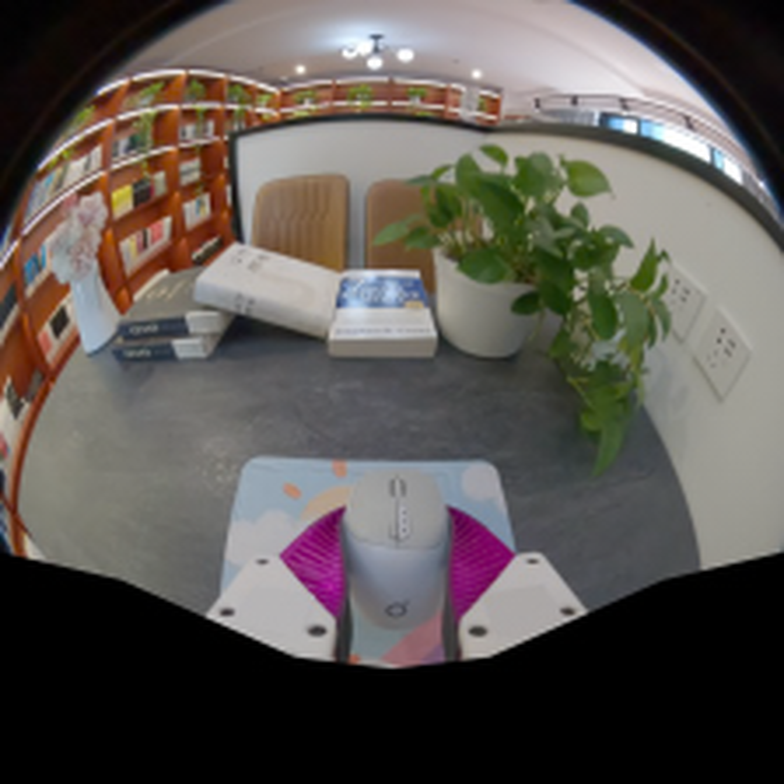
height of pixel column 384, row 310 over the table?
3.1 cm
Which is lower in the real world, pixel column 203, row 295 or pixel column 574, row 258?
pixel column 203, row 295
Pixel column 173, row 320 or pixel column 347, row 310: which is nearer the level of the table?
pixel column 347, row 310
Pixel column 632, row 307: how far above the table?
17.5 cm
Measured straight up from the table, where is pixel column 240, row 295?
8.0 cm
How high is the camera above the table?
26.1 cm
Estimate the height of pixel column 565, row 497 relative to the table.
0.0 cm
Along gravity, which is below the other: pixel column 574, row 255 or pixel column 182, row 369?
pixel column 182, row 369
